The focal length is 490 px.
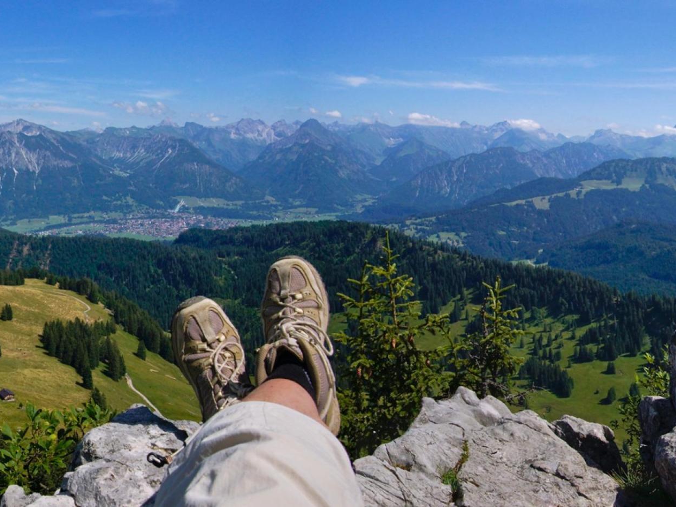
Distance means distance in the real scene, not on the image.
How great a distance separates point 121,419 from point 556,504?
674 cm

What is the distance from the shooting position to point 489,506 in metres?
6.25

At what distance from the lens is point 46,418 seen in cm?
819

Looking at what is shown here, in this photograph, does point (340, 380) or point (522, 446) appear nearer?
point (522, 446)

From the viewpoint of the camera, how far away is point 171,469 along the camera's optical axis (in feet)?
11.3

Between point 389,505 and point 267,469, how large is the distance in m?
3.93

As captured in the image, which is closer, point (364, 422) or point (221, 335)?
point (221, 335)

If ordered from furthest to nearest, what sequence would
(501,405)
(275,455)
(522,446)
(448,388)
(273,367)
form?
(448,388), (501,405), (522,446), (273,367), (275,455)

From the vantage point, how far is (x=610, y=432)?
27.4 feet

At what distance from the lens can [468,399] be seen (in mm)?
9977

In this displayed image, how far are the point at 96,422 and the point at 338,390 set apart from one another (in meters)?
5.98

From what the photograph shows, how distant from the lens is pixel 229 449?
3.06 m

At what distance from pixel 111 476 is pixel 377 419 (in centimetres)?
621

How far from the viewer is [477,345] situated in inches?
487

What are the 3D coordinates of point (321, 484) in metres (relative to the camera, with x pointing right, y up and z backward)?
(-0.10, -1.37, -2.92)

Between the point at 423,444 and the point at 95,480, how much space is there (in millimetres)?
4669

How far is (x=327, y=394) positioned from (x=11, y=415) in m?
81.8

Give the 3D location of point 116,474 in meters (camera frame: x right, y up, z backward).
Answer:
(-3.08, -3.08, -6.78)

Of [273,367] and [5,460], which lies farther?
[5,460]

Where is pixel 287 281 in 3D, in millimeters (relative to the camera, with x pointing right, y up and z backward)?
(-970, -560, -9511)

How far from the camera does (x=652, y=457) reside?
760 centimetres

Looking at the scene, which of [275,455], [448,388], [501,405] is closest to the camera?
[275,455]

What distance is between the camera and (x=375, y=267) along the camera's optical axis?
12437 mm
